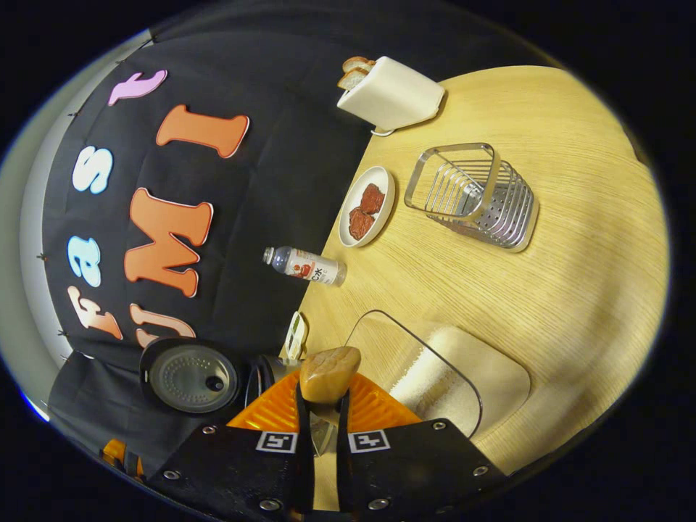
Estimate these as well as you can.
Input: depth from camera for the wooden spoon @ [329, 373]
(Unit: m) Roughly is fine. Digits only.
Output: 0.09
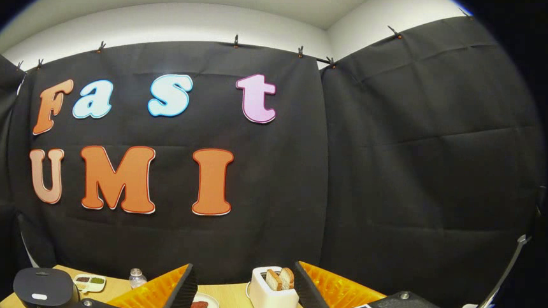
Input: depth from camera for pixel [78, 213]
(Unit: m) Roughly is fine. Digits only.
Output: 0.53
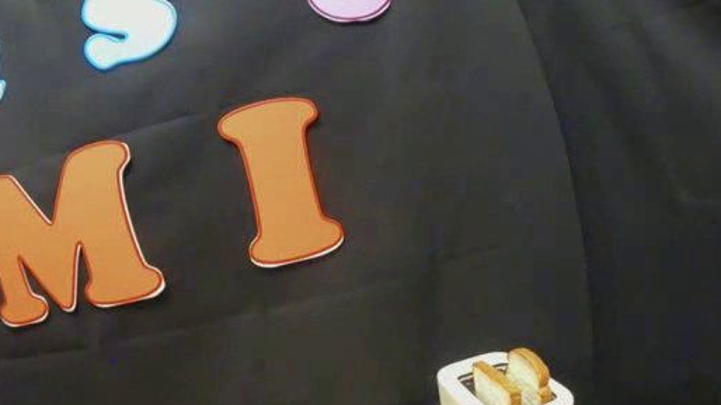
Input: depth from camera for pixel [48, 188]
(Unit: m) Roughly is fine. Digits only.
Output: 0.63
